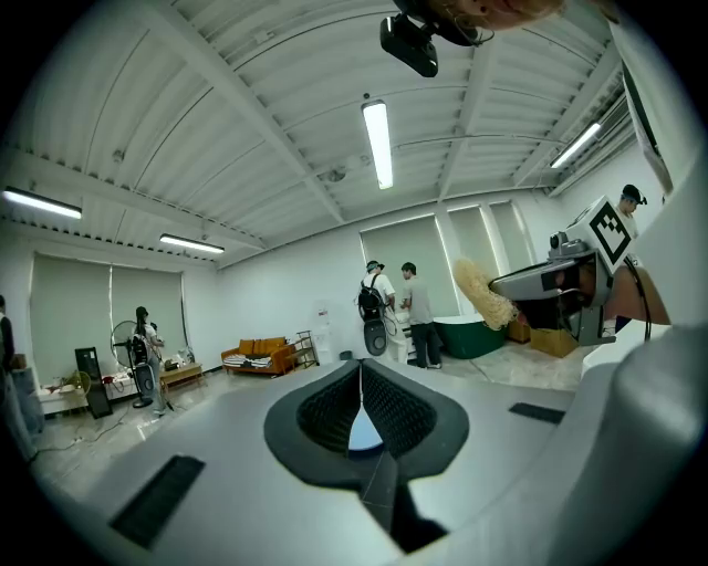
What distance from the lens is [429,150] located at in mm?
1777

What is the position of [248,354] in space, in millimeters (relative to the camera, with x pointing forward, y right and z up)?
(3096, -2364, -1643)

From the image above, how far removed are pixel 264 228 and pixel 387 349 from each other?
301.7 centimetres

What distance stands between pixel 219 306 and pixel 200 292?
603 mm

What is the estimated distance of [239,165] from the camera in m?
1.39

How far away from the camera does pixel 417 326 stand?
7.066ft

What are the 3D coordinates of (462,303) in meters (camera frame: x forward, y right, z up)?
(2.726, 1.944, -0.439)

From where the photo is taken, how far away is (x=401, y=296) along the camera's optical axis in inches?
119.26

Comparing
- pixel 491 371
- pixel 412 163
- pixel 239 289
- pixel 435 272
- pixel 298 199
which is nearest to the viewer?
pixel 491 371

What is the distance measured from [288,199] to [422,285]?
232.5cm

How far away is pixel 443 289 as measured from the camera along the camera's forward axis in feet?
9.55

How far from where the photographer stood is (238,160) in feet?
4.34

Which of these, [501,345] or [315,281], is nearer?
[501,345]

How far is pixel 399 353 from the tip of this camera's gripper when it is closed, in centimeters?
236.2

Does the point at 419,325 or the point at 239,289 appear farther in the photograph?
the point at 239,289

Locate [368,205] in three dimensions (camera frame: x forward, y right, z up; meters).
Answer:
(2.932, 0.233, 1.385)

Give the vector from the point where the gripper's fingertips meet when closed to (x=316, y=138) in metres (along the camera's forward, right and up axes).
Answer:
(1.265, -0.409, 1.491)

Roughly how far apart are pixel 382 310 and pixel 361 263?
132.2cm

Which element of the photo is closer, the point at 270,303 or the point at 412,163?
the point at 412,163

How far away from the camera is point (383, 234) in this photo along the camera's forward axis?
322.8 centimetres

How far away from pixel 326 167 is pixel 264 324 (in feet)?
10.73

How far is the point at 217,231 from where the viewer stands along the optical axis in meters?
2.18

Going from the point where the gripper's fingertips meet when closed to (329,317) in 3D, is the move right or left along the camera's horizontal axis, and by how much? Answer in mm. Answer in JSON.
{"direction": "left", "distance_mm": 510}

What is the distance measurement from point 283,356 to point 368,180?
10.706 feet

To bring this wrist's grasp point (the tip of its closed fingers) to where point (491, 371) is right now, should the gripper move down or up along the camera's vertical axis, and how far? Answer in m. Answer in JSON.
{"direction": "down", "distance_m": 1.066}

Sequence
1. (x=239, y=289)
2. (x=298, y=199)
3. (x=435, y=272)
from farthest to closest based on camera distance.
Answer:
(x=239, y=289) → (x=435, y=272) → (x=298, y=199)

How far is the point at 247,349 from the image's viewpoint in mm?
3164
